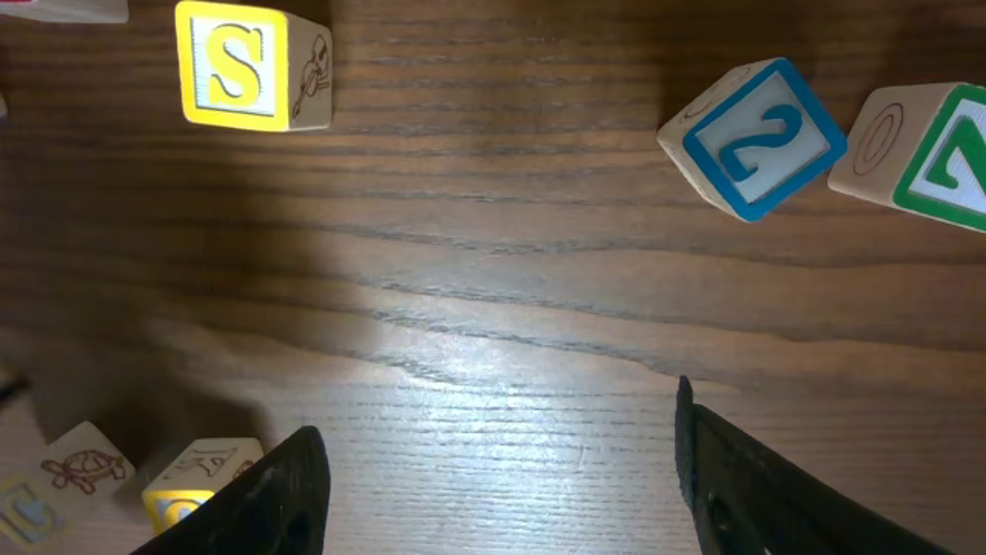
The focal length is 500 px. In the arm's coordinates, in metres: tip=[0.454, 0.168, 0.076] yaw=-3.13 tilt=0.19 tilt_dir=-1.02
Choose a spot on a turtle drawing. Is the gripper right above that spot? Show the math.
Turtle drawing: at (87, 467)
Spot straight below the gripper: (513, 314)
Error right in the image ≈ -0.170 m
Error up in the image ≈ -0.068 m
Image right, in the arm's axes = (cos(yaw), sin(yaw)) = (cos(-3.13), sin(-3.13)) = (-1.000, -0.012)
Image up, in the arm's axes = (-sin(yaw), cos(yaw)) = (0.012, -1.000)
Move = error right × image right + error up × image up = -0.170 × (-1.000, -0.012) + (-0.068) × (0.012, -1.000) = (0.169, 0.070) m
New position = tip + move = (0.454, 0.168) + (0.169, 0.070) = (0.623, 0.238) m
Length of the move = √(0.169² + 0.070²) = 0.183 m
Lined up (within 0.02 m)? 0.183 ≥ 0.02, so no
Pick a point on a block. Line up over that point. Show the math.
Block: at (254, 53)
Spot straight below the gripper: (513, 314)
Error right in the image ≈ -0.065 m
Error up in the image ≈ 0.080 m
Image right, in the arm's axes = (cos(yaw), sin(yaw)) = (cos(-3.13), sin(-3.13)) = (-1.000, -0.012)
Image up, in the arm's axes = (-sin(yaw), cos(yaw)) = (0.012, -1.000)
Move = error right × image right + error up × image up = -0.065 × (-1.000, -0.012) + 0.080 × (0.012, -1.000) = (0.066, -0.079) m
New position = tip + move = (0.454, 0.168) + (0.066, -0.079) = (0.520, 0.089) m
Length of the move = √(0.066² + (-0.079)²) = 0.103 m
Lined up to begin with (within 0.02 m)? 0.103 ≥ 0.02, so no
